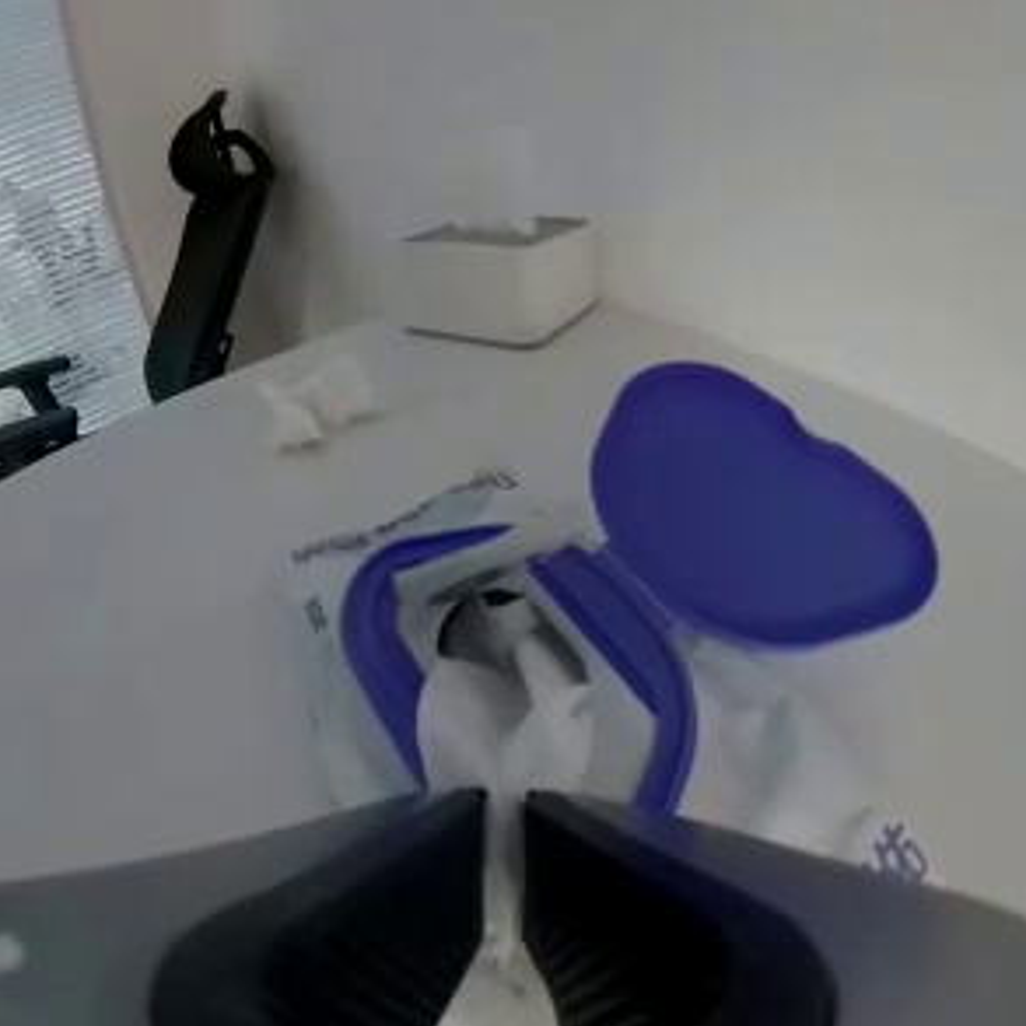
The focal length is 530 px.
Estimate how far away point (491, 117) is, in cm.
39.7
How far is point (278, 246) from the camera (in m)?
0.90
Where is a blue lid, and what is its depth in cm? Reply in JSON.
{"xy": [765, 534], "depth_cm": 14.1}
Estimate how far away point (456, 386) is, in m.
0.32
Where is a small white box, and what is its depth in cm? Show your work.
Pixel: (491, 285)
Edges: (493, 229), (493, 341)
Span in pixels = 341 − 229 = 112 px
Actual span ≈ 7.7 cm
Distance = focal length × actual span ÷ span in pixels = 530 × 7.7 ÷ 112 = 36.4 cm
